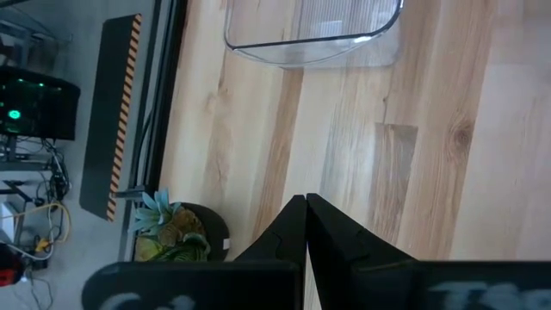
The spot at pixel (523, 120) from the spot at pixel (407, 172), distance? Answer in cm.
10 cm
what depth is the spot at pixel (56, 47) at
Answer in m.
2.53 m
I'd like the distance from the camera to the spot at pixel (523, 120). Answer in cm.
23 cm
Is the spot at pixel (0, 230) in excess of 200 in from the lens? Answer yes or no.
No
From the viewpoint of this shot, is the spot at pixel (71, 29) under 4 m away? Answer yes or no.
Yes
